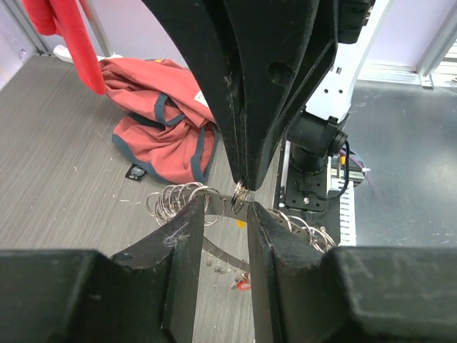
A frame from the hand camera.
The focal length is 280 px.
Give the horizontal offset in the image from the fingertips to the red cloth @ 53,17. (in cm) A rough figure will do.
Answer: 25 centimeters to the left
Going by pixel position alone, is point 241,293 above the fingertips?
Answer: no
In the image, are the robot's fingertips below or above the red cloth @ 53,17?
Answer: below
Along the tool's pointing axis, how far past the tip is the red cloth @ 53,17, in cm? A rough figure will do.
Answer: 35 centimeters
